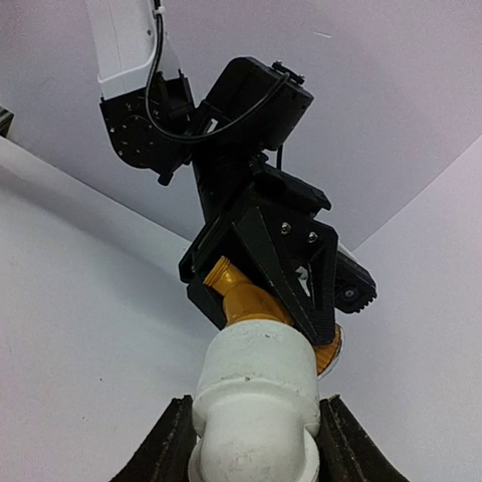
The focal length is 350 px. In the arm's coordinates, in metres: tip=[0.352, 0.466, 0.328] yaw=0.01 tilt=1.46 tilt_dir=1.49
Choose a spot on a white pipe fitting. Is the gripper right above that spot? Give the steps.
White pipe fitting: pixel (256, 406)
Spot straight below the gripper: (262, 414)
Offset right in the image: about -0.012 m
Offset up in the image: about -0.007 m, ignoring height (the point only appears above the landing spot because of the viewpoint)
Image right, in the arm's axes = (cos(yaw), sin(yaw)) = (cos(0.01), sin(0.01)) = (1.000, 0.010)
Image up, in the arm's axes = (-sin(yaw), cos(yaw)) = (-0.010, 1.000)
Move = offset right * image right + offset up * image up = -0.012 * (1.000, 0.010) + (-0.007) * (-0.010, 1.000) = (-0.012, -0.007) m
New position = tip + move = (0.352, 0.466) + (-0.012, -0.007) = (0.340, 0.459) m
Distance to move = sqrt((-0.012)^2 + (-0.007)^2) = 0.014 m
Lined up (within 0.02 m)? 0.014 < 0.02, so yes
